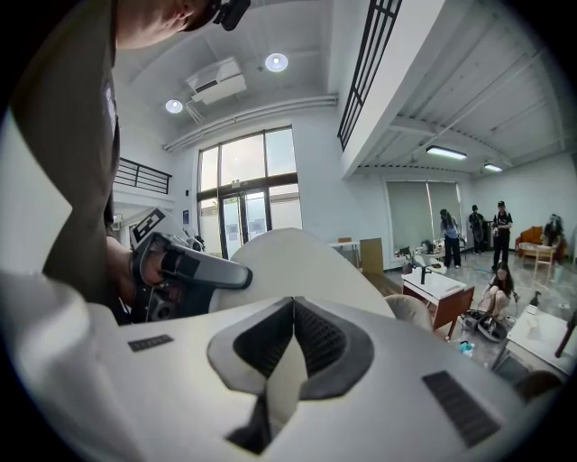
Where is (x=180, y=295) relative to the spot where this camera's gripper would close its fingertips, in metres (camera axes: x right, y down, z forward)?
(-0.122, 0.023, 0.016)

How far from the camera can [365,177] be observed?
3200 millimetres

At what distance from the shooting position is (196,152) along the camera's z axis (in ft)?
12.583

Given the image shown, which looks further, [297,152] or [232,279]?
[297,152]

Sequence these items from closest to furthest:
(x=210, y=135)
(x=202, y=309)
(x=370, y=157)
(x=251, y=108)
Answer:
(x=202, y=309) → (x=370, y=157) → (x=251, y=108) → (x=210, y=135)

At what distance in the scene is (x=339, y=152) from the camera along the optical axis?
3.243 meters

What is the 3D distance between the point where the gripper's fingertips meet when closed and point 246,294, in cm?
5.2

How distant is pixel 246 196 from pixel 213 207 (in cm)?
124.2

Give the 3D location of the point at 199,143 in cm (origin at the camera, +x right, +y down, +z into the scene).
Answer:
(-324.5, -302.6, 377.2)

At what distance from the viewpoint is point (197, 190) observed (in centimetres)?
403.0

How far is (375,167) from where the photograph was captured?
3.148m

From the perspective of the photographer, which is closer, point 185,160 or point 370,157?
point 370,157

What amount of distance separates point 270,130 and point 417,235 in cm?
551.5

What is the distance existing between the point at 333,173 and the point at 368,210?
4.300 feet

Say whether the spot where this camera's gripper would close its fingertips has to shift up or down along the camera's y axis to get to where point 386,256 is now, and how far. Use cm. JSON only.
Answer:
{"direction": "down", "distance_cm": 66.0}

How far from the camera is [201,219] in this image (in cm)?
406.7

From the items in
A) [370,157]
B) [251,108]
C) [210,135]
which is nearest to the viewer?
[370,157]

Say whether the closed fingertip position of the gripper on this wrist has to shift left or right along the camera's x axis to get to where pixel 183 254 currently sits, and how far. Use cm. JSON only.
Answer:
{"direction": "left", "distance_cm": 11.7}

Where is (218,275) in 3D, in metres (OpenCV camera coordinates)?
(-0.078, 0.049, 0.131)

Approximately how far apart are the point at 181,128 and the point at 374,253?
298.68 inches

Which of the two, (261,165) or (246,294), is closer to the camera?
(246,294)

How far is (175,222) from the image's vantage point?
6.34 inches

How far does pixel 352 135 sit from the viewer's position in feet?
7.064

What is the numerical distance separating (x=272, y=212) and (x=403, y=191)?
151.09 inches

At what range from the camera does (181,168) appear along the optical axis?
150.99 inches

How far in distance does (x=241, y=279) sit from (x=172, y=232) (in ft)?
0.415

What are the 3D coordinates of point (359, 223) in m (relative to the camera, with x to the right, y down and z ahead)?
(1.696, -0.169, 3.230)
